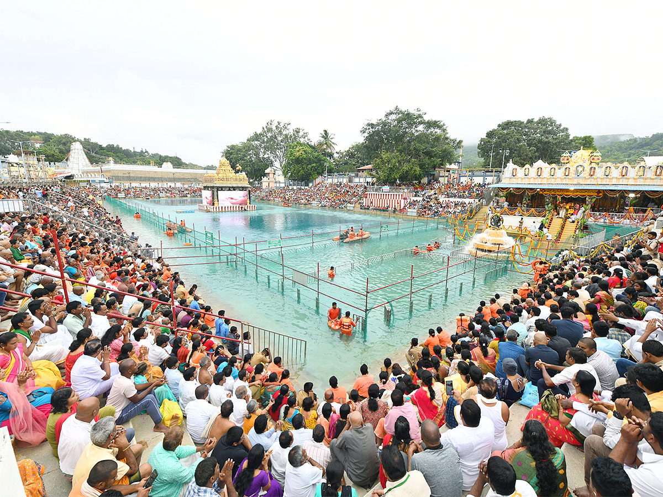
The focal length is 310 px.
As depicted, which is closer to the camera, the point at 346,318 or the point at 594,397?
the point at 594,397

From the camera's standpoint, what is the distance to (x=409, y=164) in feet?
156

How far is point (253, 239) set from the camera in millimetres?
28750

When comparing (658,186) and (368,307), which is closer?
(368,307)

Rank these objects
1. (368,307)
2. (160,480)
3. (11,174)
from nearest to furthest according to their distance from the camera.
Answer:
(160,480) → (368,307) → (11,174)

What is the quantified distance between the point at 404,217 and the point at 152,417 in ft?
131

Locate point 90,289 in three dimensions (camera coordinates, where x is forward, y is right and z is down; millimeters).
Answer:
(8266, -6444, 1100)

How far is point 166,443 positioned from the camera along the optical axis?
10.9 feet

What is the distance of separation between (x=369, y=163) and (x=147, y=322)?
69269mm

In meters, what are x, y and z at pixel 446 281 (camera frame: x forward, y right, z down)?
(13.84, 5.15, 1.47)

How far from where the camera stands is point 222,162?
5316cm

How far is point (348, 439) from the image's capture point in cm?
398

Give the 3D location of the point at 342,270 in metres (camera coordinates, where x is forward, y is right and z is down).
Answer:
(17.84, 0.62, 1.29)

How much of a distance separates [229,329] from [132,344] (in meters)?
4.19

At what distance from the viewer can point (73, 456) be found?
344 cm

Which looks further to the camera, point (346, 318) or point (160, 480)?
point (346, 318)

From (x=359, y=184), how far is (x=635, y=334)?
5710cm

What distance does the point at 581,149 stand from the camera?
30594 millimetres

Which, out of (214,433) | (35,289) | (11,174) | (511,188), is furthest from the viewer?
(11,174)

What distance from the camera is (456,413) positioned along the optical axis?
12.9ft

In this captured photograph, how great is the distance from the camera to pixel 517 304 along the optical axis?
9.28 meters

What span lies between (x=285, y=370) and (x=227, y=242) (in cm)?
2175

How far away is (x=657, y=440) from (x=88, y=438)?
5.60m
